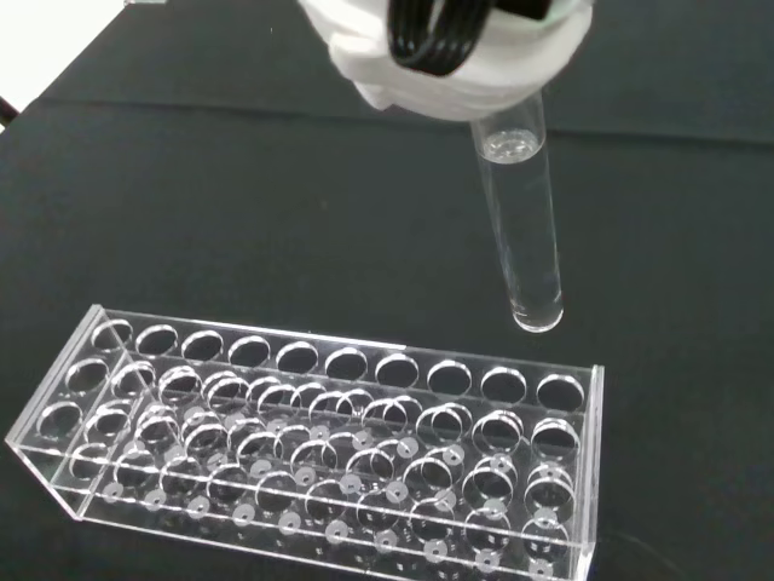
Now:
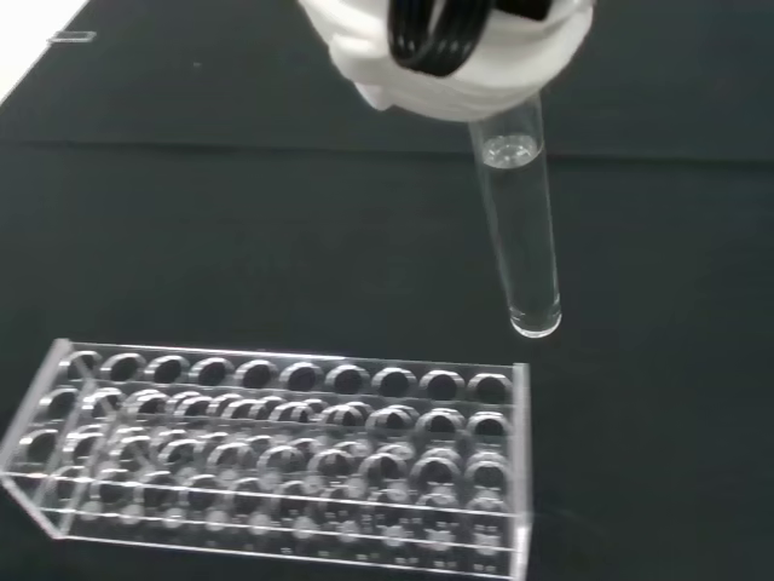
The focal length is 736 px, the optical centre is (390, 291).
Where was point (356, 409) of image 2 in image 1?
[400, 405]
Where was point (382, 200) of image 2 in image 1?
[447, 177]
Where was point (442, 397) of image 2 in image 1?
[500, 398]
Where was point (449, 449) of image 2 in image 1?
[504, 459]
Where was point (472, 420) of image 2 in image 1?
[532, 427]
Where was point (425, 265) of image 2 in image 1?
[489, 250]
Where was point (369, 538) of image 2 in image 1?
[407, 552]
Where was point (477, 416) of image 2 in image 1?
[538, 423]
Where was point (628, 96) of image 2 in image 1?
[729, 75]
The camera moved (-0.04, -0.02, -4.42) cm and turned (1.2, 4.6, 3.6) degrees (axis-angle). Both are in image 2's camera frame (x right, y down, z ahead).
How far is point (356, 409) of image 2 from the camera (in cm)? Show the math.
Same point in image 1: (400, 405)
Lens distortion: small
Without the rotation = (400, 405) rotated by (-1.2, -4.6, -3.6) degrees = (348, 422)
Parallax in y = 422 - 409 = 13 px
Pixels from centre = 422 - 291 = 131 px
Depth = (focal length · move down - pixels from centre · move ahead) / parallax = (736 · (-0.02) - 131 · (-4.42)) / 13 = (-14.72 - (-579.02)) / 13 = 564.3 / 13 = 43.4 cm
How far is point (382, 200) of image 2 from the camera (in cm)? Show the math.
Same point in image 1: (447, 177)
Lens distortion: small
Without the rotation = (447, 177) rotated by (-1.2, -4.6, -3.6) degrees = (381, 192)
Parallax in y = 192 - 200 = -8 px, too small to triangulate
Depth by eye ≈ 57.6 cm
